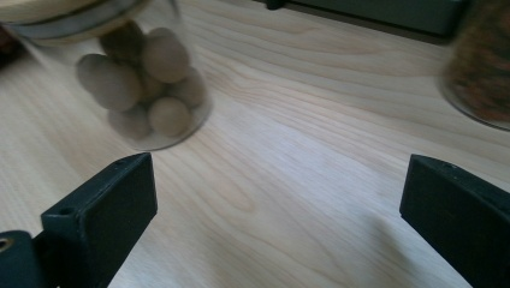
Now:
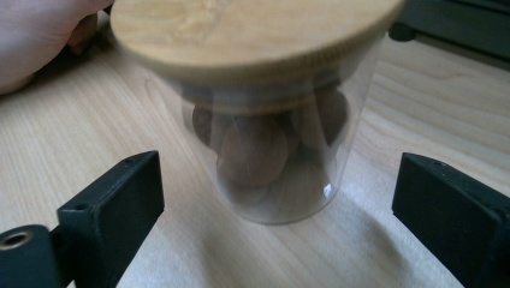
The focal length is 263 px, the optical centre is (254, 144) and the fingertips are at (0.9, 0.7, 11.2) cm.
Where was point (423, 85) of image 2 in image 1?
[283, 40]
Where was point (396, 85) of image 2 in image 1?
[262, 42]
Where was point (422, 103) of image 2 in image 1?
[279, 52]
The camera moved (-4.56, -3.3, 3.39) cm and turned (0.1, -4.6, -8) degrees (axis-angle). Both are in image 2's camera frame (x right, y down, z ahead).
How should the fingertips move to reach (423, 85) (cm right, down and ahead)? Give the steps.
Same point in image 1: (283, 40)
Lens distortion: small
Without the rotation = (283, 40) rotated by (-0.1, 4.6, 8) degrees = (319, 46)
Shift in x = 319 - 423 = -104 px
Pixels from centre = 319 - 254 = 65 px
Depth = (focal length * move right - pixels from centre * move ahead) / shift = (263 * (-4.56) - 65 * 3.39) / (-104) = (-1199.28 - 220.35) / (-104) = -1419.63 / (-104) = 13.7 cm
Right of the camera = (x - centre x) * depth / focal length = (423 - 254) * 13.7 / 263 = 8.8 cm
Down from the camera = (y - centre y) * depth / focal length = (85 - 144) * 13.7 / 263 = -3.1 cm
From the fingertips = (right, down, depth) - fingertips = (8.8, -3.1, 13.7) - (0.9, 0.7, 11.2) = (7.9, -3.8, 2.5) cm
Between the fingers? no
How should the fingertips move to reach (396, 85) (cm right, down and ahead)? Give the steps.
Same point in image 1: (262, 42)
Lens distortion: small
Without the rotation = (262, 42) rotated by (-0.1, 4.6, 8) degrees = (297, 45)
Shift in x = 297 - 396 = -99 px
Pixels from centre = 297 - 254 = 43 px
Depth = (focal length * move right - pixels from centre * move ahead) / shift = (263 * (-4.56) - 43 * 3.39) / (-99) = (-1199.28 - 145.77) / (-99) = -1345.05 / (-99) = 13.6 cm
Right of the camera = (x - centre x) * depth / focal length = (396 - 254) * 13.6 / 263 = 7.3 cm
Down from the camera = (y - centre y) * depth / focal length = (85 - 144) * 13.6 / 263 = -3.1 cm
From the fingertips = (right, down, depth) - fingertips = (7.3, -3.1, 13.6) - (0.9, 0.7, 11.2) = (6.4, -3.8, 2.4) cm
Between the fingers? no
